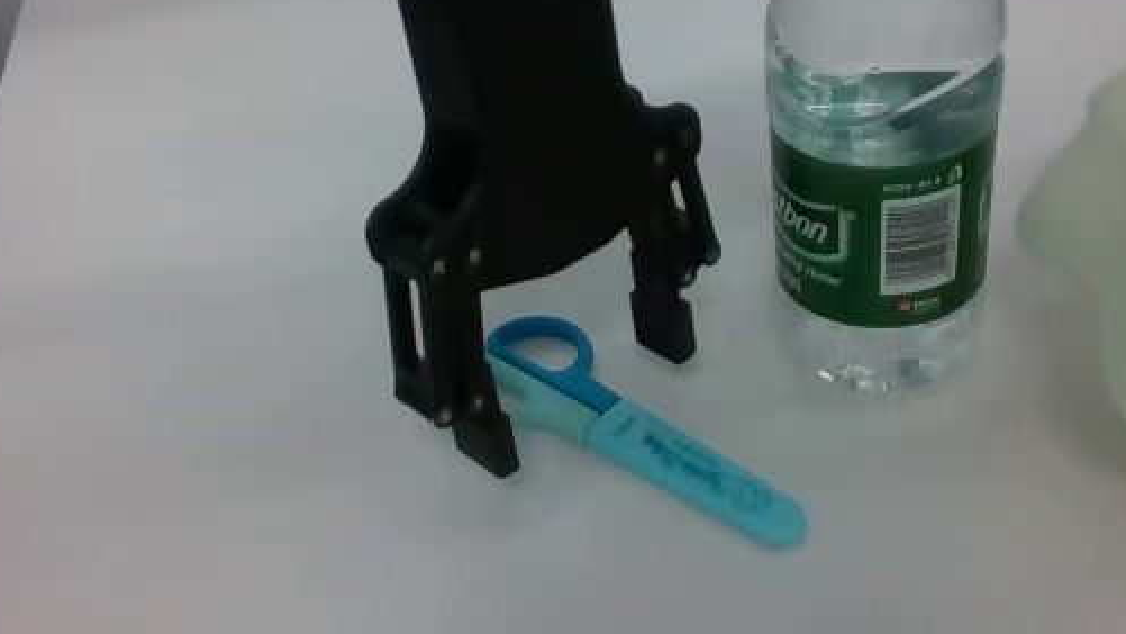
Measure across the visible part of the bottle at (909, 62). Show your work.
True size: about 5.7 cm
Endpoints: (767, 62), (1003, 62)
Size in pixels = 1003 - 767 = 236 px
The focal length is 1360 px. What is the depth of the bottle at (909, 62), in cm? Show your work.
Distance from the camera = focal length * true size / size in pixels = 1360 * 5.7 / 236 = 32.8 cm
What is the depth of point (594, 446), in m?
0.38
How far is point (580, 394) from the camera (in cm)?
39.3
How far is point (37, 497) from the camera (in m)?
0.40
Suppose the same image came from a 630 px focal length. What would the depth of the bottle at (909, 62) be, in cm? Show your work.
Distance from the camera = focal length * true size / size in pixels = 630 * 5.7 / 236 = 15.2 cm
